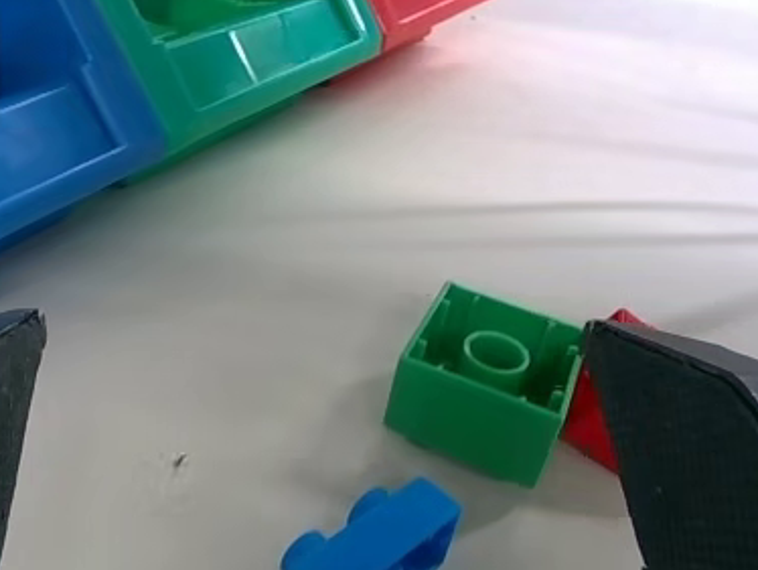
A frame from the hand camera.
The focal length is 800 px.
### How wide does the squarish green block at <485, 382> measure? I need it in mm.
roughly 34 mm

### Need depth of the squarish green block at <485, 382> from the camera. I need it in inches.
6.5 in from the camera.

